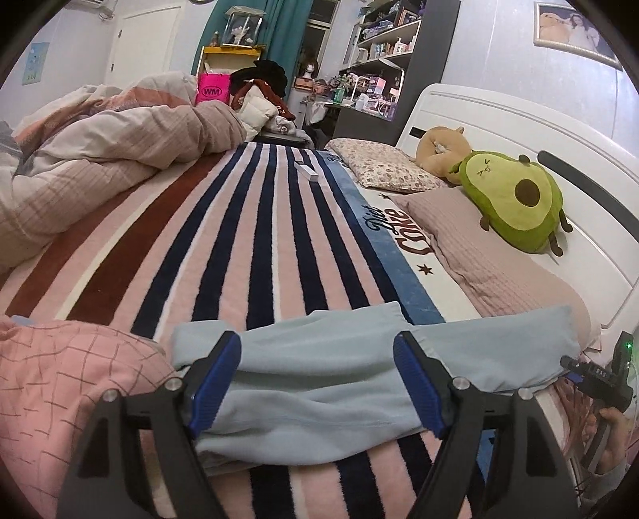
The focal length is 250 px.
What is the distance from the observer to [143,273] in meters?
0.28

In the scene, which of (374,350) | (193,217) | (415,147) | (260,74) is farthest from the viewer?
(260,74)

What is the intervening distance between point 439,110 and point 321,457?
4.767 feet

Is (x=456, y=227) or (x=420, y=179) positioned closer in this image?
(x=456, y=227)

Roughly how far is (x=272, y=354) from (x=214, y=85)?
2.73 m

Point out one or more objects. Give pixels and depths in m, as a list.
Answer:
- striped blanket [248, 248]: 0.398 m

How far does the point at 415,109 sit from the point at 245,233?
1.37 meters

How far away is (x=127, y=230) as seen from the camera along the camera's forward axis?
1.135 feet

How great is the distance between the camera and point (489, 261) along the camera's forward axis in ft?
1.41

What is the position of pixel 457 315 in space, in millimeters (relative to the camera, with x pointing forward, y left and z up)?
(376, -246, -82)

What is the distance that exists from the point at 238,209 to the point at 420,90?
1413 millimetres

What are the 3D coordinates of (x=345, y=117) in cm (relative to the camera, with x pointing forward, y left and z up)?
(121.6, -16.1, 87.2)

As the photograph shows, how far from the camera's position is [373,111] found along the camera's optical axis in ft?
4.10

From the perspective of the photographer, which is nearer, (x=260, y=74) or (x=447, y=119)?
(x=447, y=119)

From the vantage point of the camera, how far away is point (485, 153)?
586mm

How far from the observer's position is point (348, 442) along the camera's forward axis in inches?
6.56

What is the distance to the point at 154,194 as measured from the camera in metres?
0.47

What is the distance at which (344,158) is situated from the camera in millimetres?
1046
